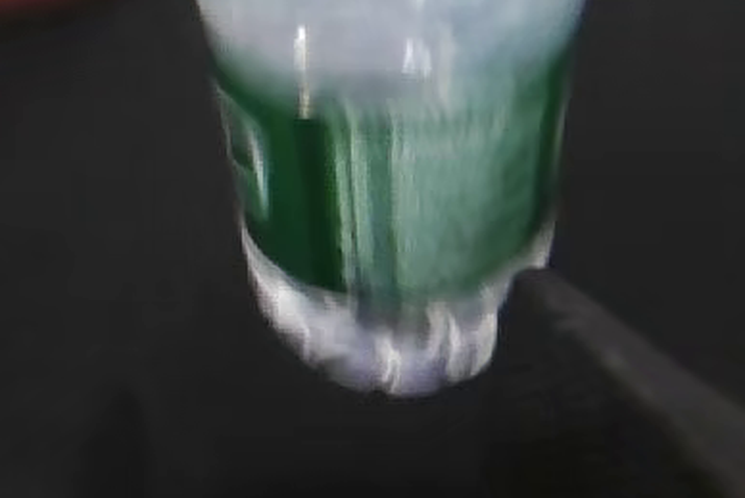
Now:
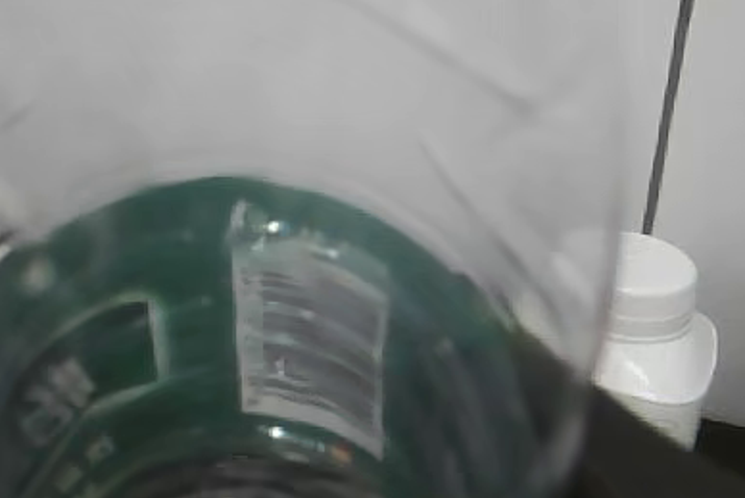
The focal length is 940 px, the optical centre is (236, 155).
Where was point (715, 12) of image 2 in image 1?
out of view
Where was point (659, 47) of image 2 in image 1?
out of view
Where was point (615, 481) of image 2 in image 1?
on the gripper
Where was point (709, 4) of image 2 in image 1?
out of view
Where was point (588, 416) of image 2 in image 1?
on the gripper
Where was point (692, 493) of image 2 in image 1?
on the gripper
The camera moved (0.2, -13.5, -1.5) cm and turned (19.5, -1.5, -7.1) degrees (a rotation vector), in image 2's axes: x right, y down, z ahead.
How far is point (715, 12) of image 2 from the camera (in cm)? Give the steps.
In image 1: out of view, so can't triangulate
Depth: about 37.8 cm
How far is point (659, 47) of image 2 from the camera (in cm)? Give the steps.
In image 1: out of view, so can't triangulate
Depth: about 39.2 cm
